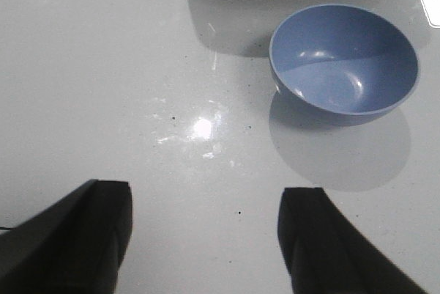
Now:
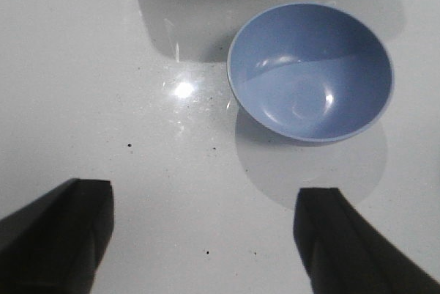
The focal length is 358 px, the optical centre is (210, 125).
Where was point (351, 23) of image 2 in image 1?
[381, 23]
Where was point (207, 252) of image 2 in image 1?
[238, 214]
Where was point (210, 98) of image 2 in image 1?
[248, 85]
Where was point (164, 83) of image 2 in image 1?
[207, 71]
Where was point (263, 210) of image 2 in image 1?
[292, 182]
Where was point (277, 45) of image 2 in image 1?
[312, 43]
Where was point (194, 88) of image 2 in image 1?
[234, 76]
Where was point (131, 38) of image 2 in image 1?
[180, 32]
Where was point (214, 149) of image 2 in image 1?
[250, 127]
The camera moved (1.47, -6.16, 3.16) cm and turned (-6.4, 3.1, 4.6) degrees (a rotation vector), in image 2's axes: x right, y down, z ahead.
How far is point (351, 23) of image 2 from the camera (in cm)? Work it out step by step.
Same point in image 1: (381, 23)
Lens distortion: small
Corrected for the turn = (381, 23) rotated by (6.4, -3.1, -4.6) degrees = (354, -32)
Disparity in y = -32 - 23 = -55 px
Pixels from centre = -32 - 125 = -157 px
Depth = (focal length * move down - pixels from centre * move ahead) / disparity = (358 * (-6.16) - (-157) * 3.16) / (-55) = (-2205.28 - (-496.12)) / (-55) = -1709.16 / (-55) = 31.1 cm
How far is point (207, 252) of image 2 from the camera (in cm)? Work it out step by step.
Same point in image 1: (238, 214)
Lens distortion: small
Corrected for the turn = (238, 214) rotated by (6.4, -3.1, -4.6) degrees = (223, 171)
Disparity in y = 171 - 252 = -81 px
Pixels from centre = 171 - 125 = 46 px
Depth = (focal length * move down - pixels from centre * move ahead) / disparity = (358 * (-6.16) - 46 * 3.16) / (-81) = (-2205.28 - 145.36) / (-81) = -2350.64 / (-81) = 29.0 cm
